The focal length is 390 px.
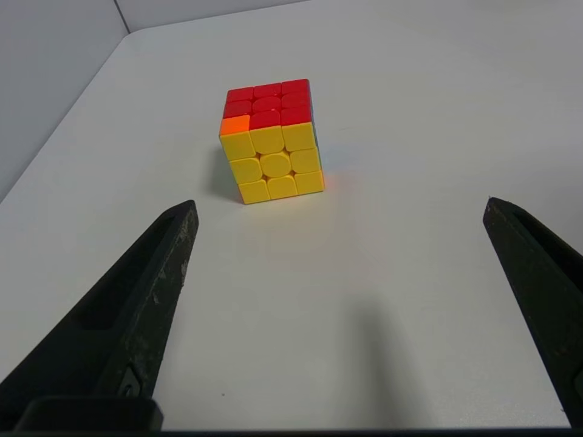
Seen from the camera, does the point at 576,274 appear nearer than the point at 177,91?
Yes

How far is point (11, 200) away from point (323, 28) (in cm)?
36.6

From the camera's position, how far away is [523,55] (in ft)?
1.12

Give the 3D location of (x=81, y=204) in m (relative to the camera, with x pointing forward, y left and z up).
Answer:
(0.304, 0.161, 0.011)

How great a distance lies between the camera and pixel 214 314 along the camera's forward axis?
0.697ft

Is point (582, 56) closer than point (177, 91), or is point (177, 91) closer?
point (582, 56)

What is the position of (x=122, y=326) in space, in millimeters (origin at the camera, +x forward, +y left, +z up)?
(75, 32, -20)

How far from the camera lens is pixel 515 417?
0.15 metres

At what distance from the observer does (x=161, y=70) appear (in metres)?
0.46

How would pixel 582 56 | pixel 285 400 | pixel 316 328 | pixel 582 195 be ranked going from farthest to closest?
pixel 582 56 > pixel 582 195 > pixel 316 328 > pixel 285 400

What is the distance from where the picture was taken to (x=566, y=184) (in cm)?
23.0

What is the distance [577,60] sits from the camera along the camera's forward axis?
32.3 cm

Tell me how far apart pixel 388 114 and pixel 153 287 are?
0.27m

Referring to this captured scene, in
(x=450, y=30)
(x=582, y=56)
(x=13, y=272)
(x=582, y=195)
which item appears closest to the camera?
(x=582, y=195)

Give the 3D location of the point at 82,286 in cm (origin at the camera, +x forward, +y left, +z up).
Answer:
(24.5, 12.9, -4.2)

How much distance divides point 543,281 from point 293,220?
0.17 m

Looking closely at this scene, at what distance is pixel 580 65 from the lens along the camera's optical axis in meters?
0.32

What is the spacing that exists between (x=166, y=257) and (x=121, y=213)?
0.21m

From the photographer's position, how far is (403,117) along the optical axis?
308 mm

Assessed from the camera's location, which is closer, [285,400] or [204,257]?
[285,400]

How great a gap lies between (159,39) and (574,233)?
0.53 m

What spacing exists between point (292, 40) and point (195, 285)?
13.30 inches

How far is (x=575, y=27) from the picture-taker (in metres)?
0.36
